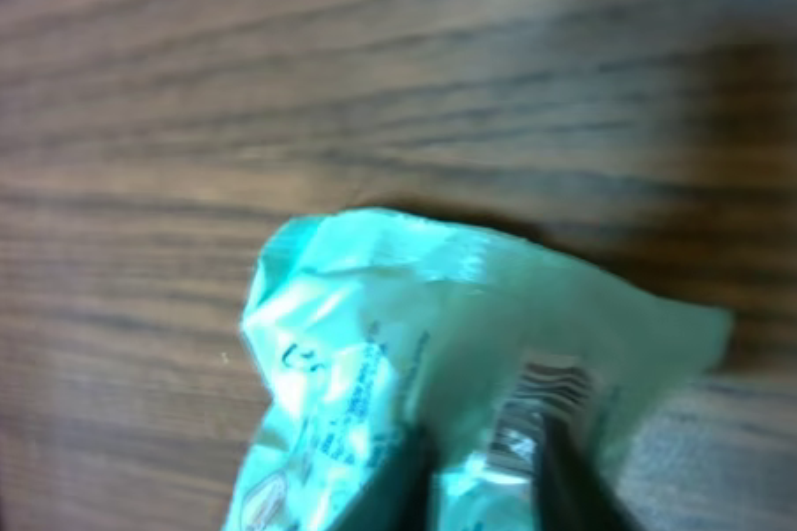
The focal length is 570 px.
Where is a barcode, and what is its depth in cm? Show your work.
Location: (551, 396)
Endpoints: (522, 477), (562, 356)
Apparent size = sqrt((562 - 522)^2 + (477 - 356)^2) = 127 px
True size: about 2.0 cm
Depth = focal length * true size / apparent size = 570 * 2.0 / 127 = 9.0 cm
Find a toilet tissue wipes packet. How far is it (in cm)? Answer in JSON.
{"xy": [425, 321], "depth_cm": 9.1}
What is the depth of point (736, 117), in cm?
8.8
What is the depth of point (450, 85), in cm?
10.0
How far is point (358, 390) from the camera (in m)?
0.093
